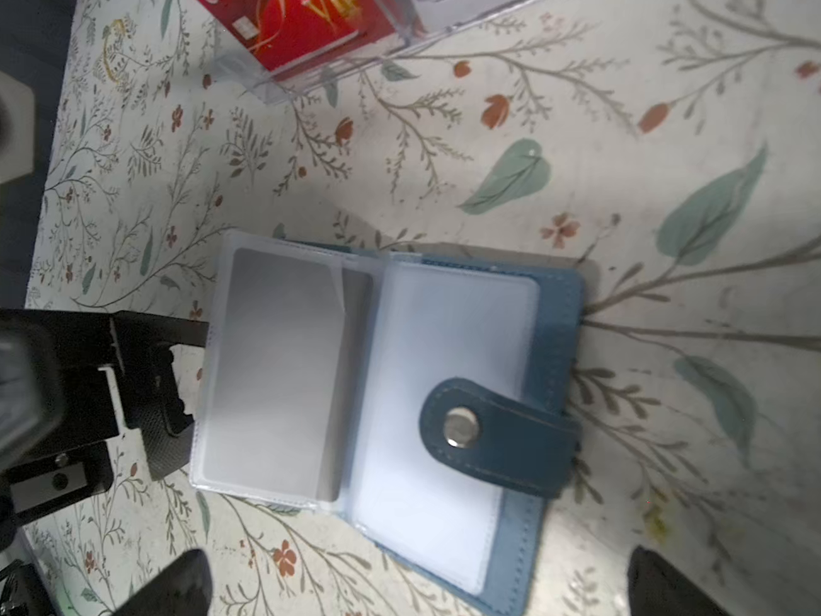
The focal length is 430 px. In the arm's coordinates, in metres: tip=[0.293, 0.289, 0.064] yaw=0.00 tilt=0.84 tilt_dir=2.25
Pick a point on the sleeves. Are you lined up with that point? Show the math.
Sleeves: at (428, 487)
Spot straight below the gripper: (504, 524)
Offset right in the image ≈ -0.024 m
Offset up in the image ≈ 0.009 m
Image right, in the arm's axes = (cos(yaw), sin(yaw)) = (cos(0.00), sin(0.00)) = (1.000, 0.000)
Image up, in the arm's axes = (-sin(yaw), cos(yaw)) = (0.000, 1.000)
Move = offset right · image right + offset up · image up = -0.024 · (1.000, 0.000) + 0.009 · (0.000, 1.000) = (-0.024, 0.009) m
Target = tip + move = (0.293, 0.289) + (-0.024, 0.009) = (0.269, 0.298) m
Length of the move = √((-0.024)² + 0.009²) = 0.026 m
Lined up (within 0.02 m)? 0.026 ≥ 0.02, so no
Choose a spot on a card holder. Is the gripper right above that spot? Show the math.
Card holder: at (552, 304)
Spot straight below the gripper: (504, 524)
Offset right in the image ≈ 0.020 m
Offset up in the image ≈ 0.063 m
Image right, in the arm's axes = (cos(yaw), sin(yaw)) = (cos(0.00), sin(0.00)) = (1.000, 0.000)
Image up, in the arm's axes = (-sin(yaw), cos(yaw)) = (0.000, 1.000)
Move = offset right · image right + offset up · image up = 0.020 · (1.000, 0.000) + 0.063 · (0.000, 1.000) = (0.020, 0.063) m
Target = tip + move = (0.293, 0.289) + (0.020, 0.063) = (0.313, 0.352) m
Length of the move = √(0.020² + 0.063²) = 0.066 m
Lined up (within 0.02 m)? 0.066 ≥ 0.02, so no
